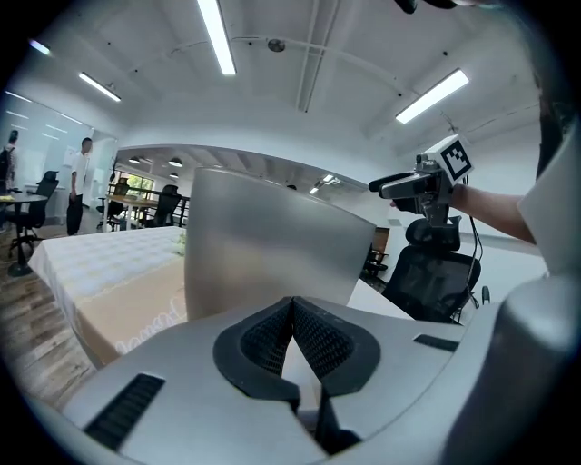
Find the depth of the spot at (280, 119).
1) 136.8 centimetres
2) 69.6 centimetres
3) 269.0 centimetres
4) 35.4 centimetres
3
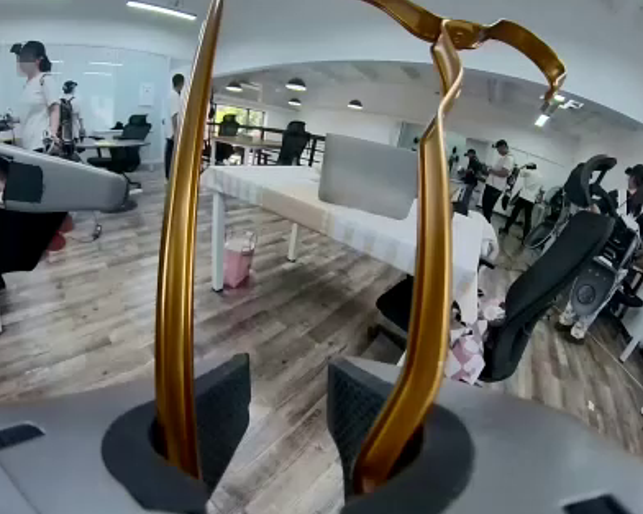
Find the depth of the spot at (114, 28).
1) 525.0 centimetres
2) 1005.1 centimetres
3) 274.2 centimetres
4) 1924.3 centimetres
3
